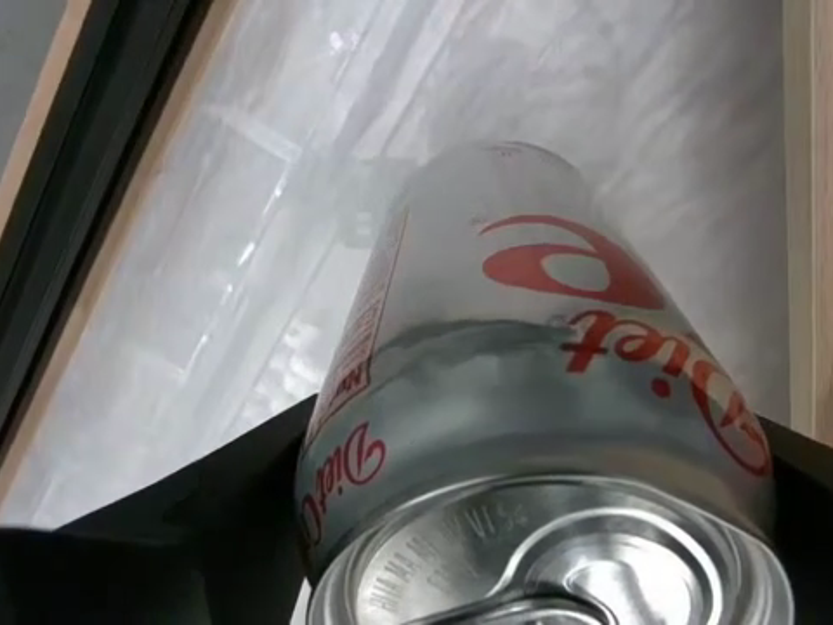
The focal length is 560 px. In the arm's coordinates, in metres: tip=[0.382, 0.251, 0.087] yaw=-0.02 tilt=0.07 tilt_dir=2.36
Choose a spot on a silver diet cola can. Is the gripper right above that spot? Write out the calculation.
Silver diet cola can: pixel (545, 330)
Spot straight below the gripper: (497, 416)
Error right in the image ≈ 0.004 m
Error up in the image ≈ 0.028 m
Image right, in the arm's axes = (cos(yaw), sin(yaw)) = (cos(-0.02), sin(-0.02)) = (1.000, -0.020)
Image up, in the arm's axes = (-sin(yaw), cos(yaw)) = (0.020, 1.000)
Move = error right × image right + error up × image up = 0.004 × (1.000, -0.020) + 0.028 × (0.020, 1.000) = (0.005, 0.028) m
New position = tip + move = (0.382, 0.251) + (0.005, 0.028) = (0.387, 0.279) m
Length of the move = √(0.005² + 0.028²) = 0.028 m
Lined up (within 0.02 m)? 0.028 ≥ 0.02, so no
